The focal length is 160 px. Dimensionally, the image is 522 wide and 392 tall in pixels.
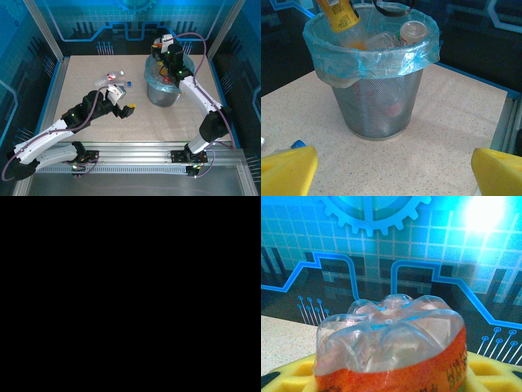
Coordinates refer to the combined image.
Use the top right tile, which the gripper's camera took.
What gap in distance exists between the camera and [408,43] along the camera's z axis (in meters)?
0.320

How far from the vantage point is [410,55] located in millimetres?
248

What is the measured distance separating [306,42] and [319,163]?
0.956 feet

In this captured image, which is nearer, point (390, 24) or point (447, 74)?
point (390, 24)

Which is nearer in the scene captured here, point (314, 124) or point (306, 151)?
point (306, 151)

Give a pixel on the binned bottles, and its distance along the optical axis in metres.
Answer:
(414, 30), 0.322 metres

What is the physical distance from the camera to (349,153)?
41.7 cm

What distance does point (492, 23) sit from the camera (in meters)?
0.559

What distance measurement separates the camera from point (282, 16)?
51.0 centimetres

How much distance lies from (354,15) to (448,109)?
15.96 inches

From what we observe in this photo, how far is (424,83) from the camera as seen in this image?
0.636m

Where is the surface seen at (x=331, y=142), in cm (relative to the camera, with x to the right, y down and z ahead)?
(-16.8, 12.4, 44.0)

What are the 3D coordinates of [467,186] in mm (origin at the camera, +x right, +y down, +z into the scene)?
(177, 206, 364)

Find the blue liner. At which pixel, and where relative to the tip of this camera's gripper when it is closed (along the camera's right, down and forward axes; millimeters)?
(371, 61), offset (-30, -87, 140)

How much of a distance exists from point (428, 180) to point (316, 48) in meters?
0.363

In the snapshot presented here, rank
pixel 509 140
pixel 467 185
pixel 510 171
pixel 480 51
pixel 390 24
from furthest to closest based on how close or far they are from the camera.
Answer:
pixel 480 51 → pixel 509 140 → pixel 390 24 → pixel 467 185 → pixel 510 171

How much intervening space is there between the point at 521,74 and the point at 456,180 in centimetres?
48.8

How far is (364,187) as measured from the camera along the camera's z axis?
0.360 metres

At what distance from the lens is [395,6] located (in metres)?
0.390
